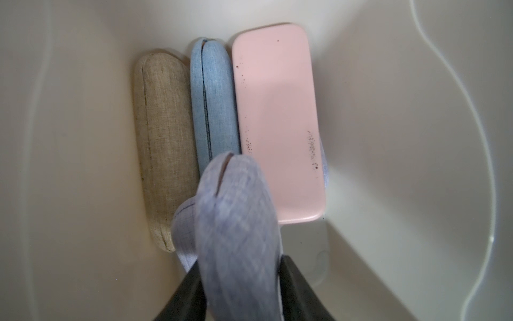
Which side of the image centre has room free of the tan case located at [163, 138], left or right? Right.
If the tan case located at [163, 138] slid sideways at a constant speed, which way, left or right, would get it out of the photo later? Right.
